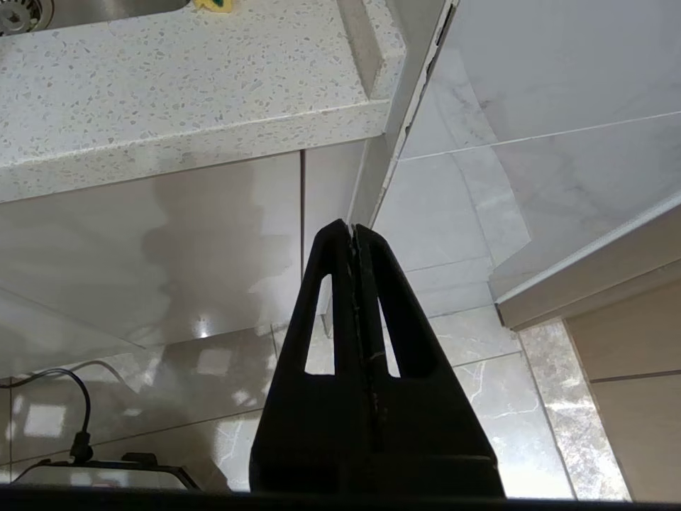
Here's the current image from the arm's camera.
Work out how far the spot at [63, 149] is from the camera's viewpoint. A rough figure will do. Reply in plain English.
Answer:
The range from the camera to the spot at [63, 149] is 267 mm.
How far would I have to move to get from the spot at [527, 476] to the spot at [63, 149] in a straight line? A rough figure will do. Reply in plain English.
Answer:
The spot at [527, 476] and the spot at [63, 149] are 1174 mm apart.
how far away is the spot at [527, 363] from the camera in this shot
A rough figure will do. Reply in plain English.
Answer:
The distance from the camera to the spot at [527, 363] comes out to 1173 mm.
